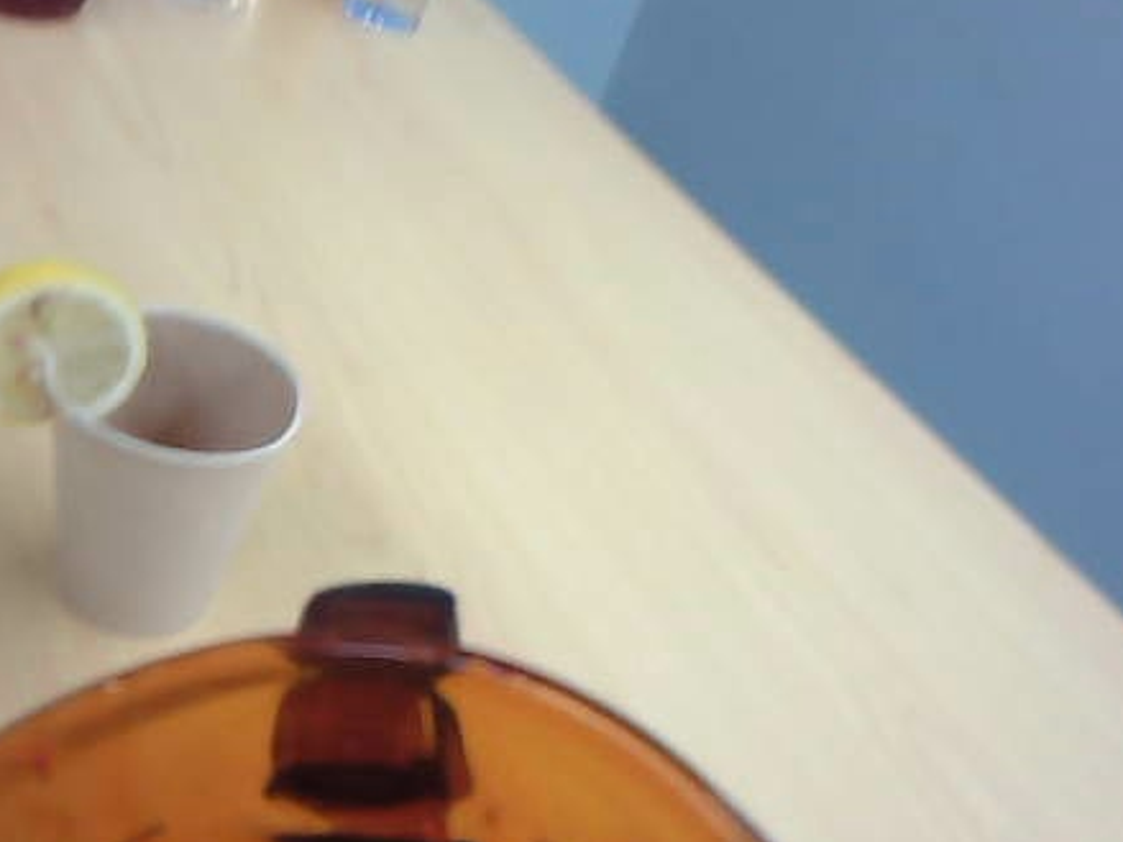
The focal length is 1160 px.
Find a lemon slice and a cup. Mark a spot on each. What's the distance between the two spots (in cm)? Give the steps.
Lemon slice: at (47, 333), depth ~ 34.0 cm
Cup: at (162, 479), depth ~ 33.4 cm
Difference across the image ~ 5.5 cm
Depth difference = 34.0 - 33.4 = 0.6 cm
Straight-line distance = sqrt(difference across the image**2 + depth difference**2) = sqrt(5.5**2 + 0.6**2) = 5.5 cm
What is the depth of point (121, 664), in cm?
38.4
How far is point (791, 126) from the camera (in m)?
2.196
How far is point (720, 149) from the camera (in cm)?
236.9
